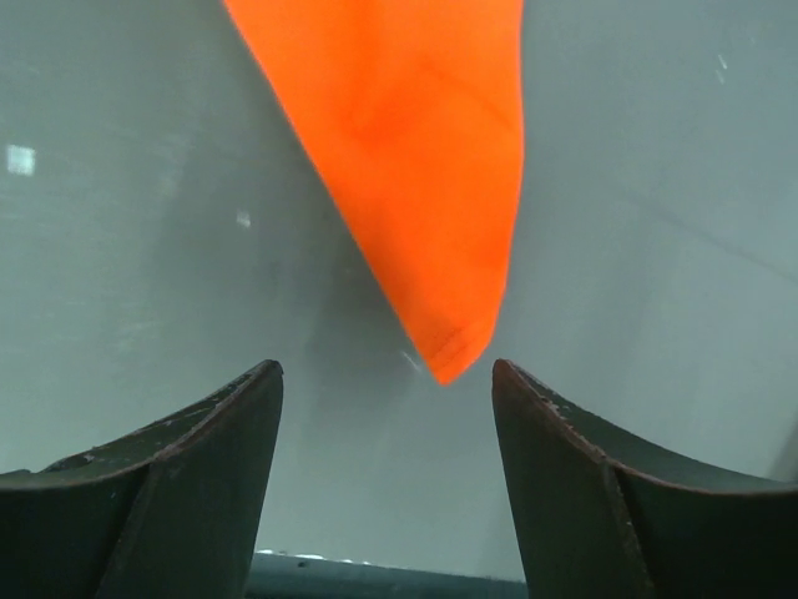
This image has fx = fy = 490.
If only the gripper can move, must it move right to line up with the small white label at (20, 159)? Write 1 for yes and 0 for no.
Answer:
0
Horizontally in the photo, is the path from the small white label at (20, 159) to the orange cloth at (397, 92) to the right or to the left?
Answer:
Right
